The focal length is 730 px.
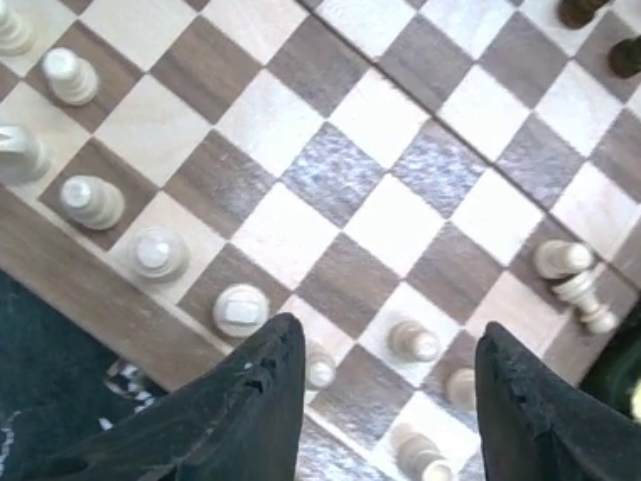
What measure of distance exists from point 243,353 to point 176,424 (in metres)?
0.032

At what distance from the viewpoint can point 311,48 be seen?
0.282 m

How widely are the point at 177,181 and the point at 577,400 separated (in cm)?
20.3

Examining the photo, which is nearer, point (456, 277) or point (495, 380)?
point (495, 380)

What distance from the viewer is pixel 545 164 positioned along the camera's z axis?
11.47 inches

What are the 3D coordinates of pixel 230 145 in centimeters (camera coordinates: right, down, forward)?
(-3.3, -3.5, 27.7)

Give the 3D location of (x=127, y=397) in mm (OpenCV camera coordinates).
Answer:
(-71, 59, 282)

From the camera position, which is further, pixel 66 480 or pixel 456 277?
pixel 456 277

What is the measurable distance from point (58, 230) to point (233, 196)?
0.204 ft

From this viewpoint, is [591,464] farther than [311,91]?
No

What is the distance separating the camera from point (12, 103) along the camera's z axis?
269mm

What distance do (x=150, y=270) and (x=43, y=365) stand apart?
0.064m

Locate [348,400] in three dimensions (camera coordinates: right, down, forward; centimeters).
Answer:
(1.1, 6.1, 27.8)

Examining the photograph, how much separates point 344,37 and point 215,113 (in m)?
0.058

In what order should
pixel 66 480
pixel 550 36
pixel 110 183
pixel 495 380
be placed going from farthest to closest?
1. pixel 550 36
2. pixel 110 183
3. pixel 495 380
4. pixel 66 480

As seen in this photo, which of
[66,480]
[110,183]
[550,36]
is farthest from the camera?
[550,36]

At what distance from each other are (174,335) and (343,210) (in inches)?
3.04

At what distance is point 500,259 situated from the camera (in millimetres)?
287

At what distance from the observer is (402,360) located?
28.1 centimetres

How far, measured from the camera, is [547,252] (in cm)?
28.3

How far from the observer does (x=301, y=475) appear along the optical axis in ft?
0.900

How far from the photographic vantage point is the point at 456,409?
28.2cm

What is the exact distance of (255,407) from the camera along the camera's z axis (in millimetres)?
98
